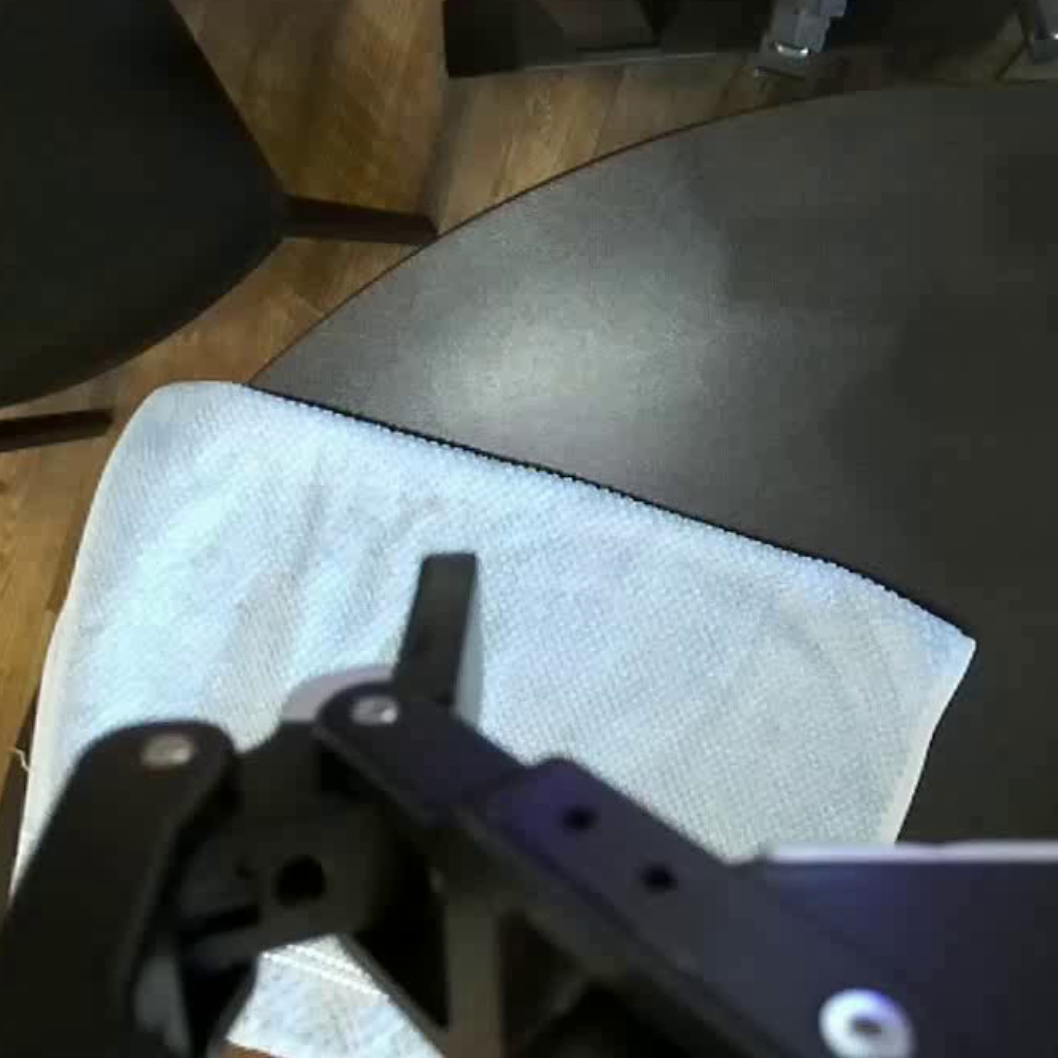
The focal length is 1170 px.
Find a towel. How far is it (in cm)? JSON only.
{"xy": [707, 662], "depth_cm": 54.9}
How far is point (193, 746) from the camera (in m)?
0.107
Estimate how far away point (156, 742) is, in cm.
10.6
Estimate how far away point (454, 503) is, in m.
0.552
